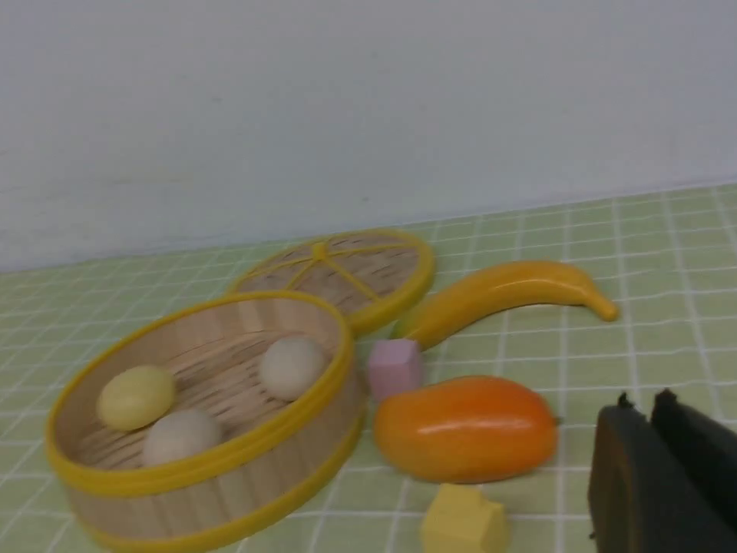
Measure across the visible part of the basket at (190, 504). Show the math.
Real size ~ 20.9 cm
Edges: (67, 496), (353, 352)
Apparent size = sqrt((353 - 67)**2 + (496 - 352)**2) = 320 px
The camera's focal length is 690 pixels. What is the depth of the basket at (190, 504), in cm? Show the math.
Distance from the camera = focal length * real size / apparent size = 690 * 20.9 / 320 = 45.1 cm
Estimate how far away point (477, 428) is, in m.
0.420
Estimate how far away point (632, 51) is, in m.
0.683
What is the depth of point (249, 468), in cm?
43.5
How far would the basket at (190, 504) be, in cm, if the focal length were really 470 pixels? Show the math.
Distance from the camera = focal length * real size / apparent size = 470 * 20.9 / 320 = 30.7 cm
